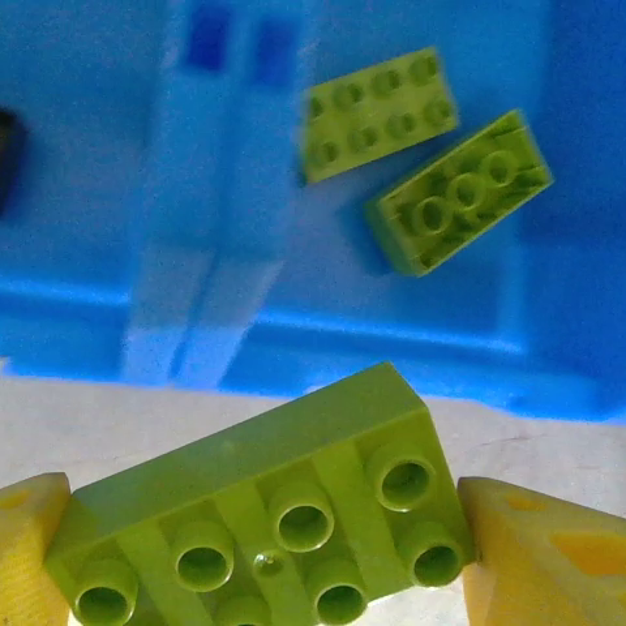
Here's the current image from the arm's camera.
How broad is the lime-green lego at (446, 205)?
(a) 1.7 centimetres
(b) 3.1 centimetres
b

Looking at this picture, how long is the lime-green lego at (446, 205)?
(a) 13.6 centimetres
(b) 6.7 centimetres
b

I'd like the distance from the camera to the lime-green lego at (446, 205).
(a) 36.4 centimetres
(b) 18.3 centimetres
b

How far from the camera would you say the green lego at (374, 111) is?
(a) 8.8 centimetres
(b) 18.6 centimetres
b

